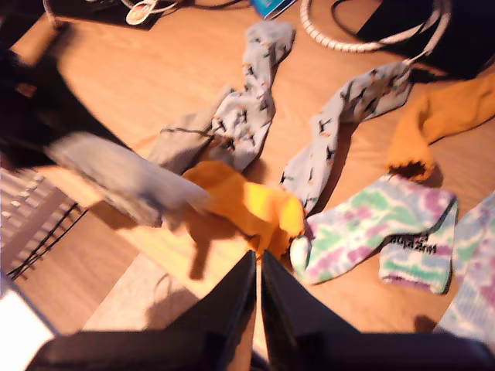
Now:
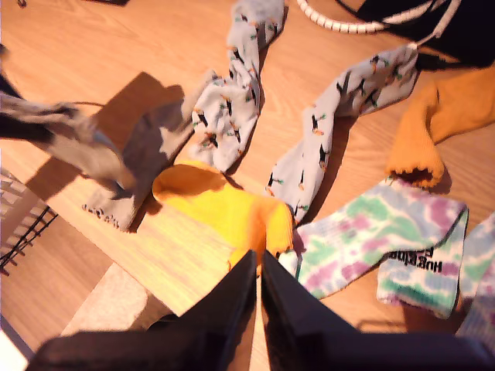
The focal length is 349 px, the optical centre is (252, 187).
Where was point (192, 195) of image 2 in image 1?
[212, 191]
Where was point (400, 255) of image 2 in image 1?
[399, 240]
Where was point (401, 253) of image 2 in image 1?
[399, 237]
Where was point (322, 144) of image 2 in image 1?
[328, 145]
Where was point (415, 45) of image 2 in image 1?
[408, 61]
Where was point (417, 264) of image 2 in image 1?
[414, 248]
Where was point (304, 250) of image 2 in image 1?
[313, 237]
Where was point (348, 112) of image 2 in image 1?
[350, 118]
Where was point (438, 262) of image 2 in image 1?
[433, 245]
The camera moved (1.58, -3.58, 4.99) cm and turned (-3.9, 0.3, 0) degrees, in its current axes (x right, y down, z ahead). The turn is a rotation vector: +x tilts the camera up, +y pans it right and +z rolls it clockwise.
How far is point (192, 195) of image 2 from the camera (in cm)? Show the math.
Same point in image 1: (212, 191)
Lens distortion: small
Corrected for the turn = (212, 191) rotated by (3.9, -0.3, 0) degrees = (210, 167)
Parallax in y = 167 − 195 = -28 px
Pixels from centre = 167 − 187 = -20 px
Depth = (focal length × move down − pixels from centre × move ahead) ÷ parallax = (349 × (-3.58) − (-20) × 4.99) ÷ (-28) = (-1249.42 − (-99.8)) ÷ (-28) = -1149.62 ÷ (-28) = 41.1 cm
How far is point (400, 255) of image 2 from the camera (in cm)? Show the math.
Same point in image 1: (399, 240)
Lens distortion: small
Corrected for the turn = (399, 240) rotated by (3.9, -0.3, 0) degrees = (396, 216)
Parallax in y = 216 − 255 = -39 px
Pixels from centre = 216 − 187 = 29 px
Depth = (focal length × move down − pixels from centre × move ahead) ÷ parallax = (349 × (-3.58) − 29 × 4.99) ÷ (-39) = (-1249.42 − 144.71) ÷ (-39) = -1394.13 ÷ (-39) = 35.7 cm
